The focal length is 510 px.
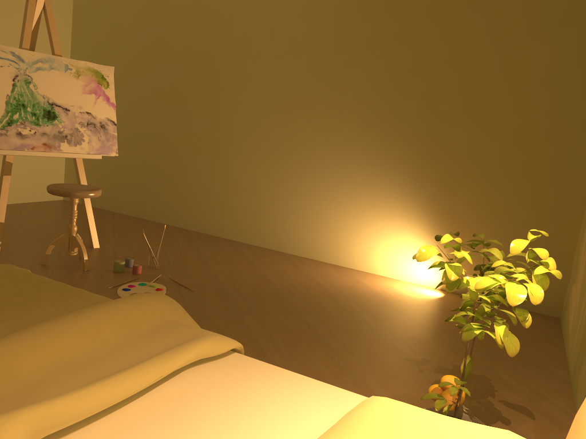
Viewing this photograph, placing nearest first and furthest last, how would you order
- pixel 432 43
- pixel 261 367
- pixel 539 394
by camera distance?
pixel 261 367 < pixel 539 394 < pixel 432 43

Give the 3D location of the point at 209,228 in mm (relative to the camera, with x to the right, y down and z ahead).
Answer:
(-830, 94, 5057)

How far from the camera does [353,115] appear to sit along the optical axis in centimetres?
431

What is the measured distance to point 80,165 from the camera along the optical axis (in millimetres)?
3944

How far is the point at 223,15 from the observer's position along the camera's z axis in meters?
4.75

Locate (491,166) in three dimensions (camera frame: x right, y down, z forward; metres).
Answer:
(1.52, -0.41, 3.89)

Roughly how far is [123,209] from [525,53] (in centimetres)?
412

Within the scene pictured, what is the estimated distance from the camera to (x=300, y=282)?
3.84 m

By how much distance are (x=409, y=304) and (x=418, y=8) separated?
2304 millimetres

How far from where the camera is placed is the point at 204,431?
1215mm

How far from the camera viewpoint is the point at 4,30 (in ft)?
16.1

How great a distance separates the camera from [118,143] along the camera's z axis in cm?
544

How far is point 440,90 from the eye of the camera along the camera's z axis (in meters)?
3.99

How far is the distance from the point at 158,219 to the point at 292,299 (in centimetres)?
241

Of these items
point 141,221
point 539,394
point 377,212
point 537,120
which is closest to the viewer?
point 539,394

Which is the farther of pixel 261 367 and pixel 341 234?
pixel 341 234

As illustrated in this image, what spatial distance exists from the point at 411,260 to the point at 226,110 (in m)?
2.21

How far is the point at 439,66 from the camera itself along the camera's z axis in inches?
156

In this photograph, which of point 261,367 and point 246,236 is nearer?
point 261,367

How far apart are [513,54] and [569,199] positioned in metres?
1.14

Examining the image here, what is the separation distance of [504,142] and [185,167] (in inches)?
117

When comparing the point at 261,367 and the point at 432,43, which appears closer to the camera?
the point at 261,367

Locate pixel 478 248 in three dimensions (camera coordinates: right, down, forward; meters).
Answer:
(1.46, 0.23, 3.99)
